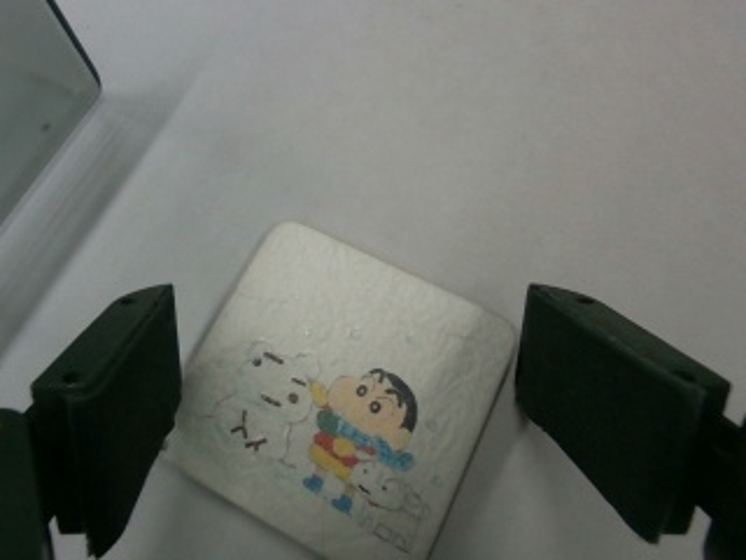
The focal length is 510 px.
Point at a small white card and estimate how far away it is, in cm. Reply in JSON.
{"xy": [346, 367], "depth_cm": 10.9}
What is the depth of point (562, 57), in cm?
13.3
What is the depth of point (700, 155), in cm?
12.2
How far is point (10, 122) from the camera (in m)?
0.128
